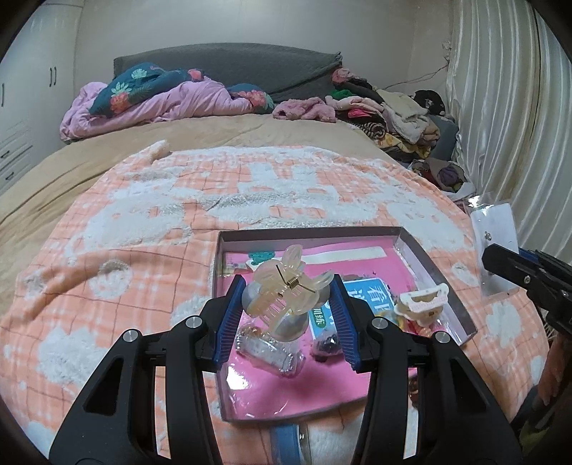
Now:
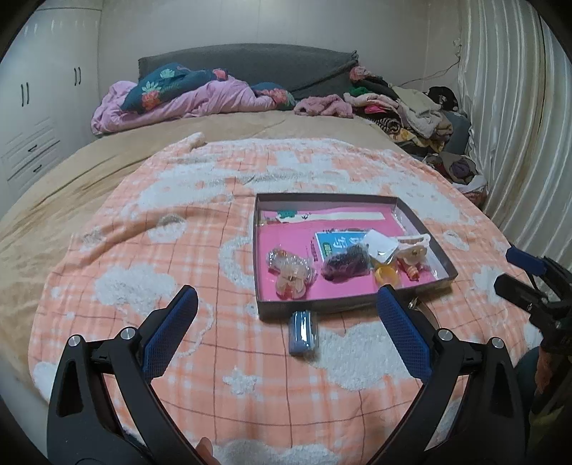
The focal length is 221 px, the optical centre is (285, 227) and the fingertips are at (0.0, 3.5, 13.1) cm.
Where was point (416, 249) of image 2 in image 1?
[434, 309]
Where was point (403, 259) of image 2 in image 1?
[416, 321]
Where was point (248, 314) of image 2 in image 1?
[213, 416]
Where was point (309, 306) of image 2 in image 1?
[296, 419]
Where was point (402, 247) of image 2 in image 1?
[416, 308]
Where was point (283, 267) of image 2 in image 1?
[256, 356]
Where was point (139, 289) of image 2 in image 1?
[80, 368]
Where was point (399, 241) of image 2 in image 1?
[412, 299]
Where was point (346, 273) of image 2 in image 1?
[344, 354]
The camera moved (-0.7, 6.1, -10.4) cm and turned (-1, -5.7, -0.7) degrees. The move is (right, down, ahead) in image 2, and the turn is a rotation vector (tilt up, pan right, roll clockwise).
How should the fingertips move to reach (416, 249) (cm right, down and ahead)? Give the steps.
Same point in image 1: (434, 309)
Lens distortion: too large to triangulate
Estimated depth ≈ 28.9 cm
Right of the camera ≈ 19.7 cm
Down from the camera ≈ 3.3 cm
Offset = (right, down, depth) − fingertips = (19.7, 3.3, 28.9) − (0.0, 3.5, 13.1) = (19.7, -0.2, 15.8) cm
Would closing now pinch that exact spot? no
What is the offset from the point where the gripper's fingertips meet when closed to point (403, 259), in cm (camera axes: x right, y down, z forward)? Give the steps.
Same point in image 1: (416, 321)
Lens distortion: too large to triangulate
Estimated depth ≈ 30.2 cm
Right of the camera ≈ 18.1 cm
Down from the camera ≈ 4.9 cm
Offset = (right, down, depth) − fingertips = (18.1, 4.9, 30.2) − (0.0, 3.5, 13.1) = (18.1, 1.4, 17.1) cm
Would closing now pinch that exact spot? no
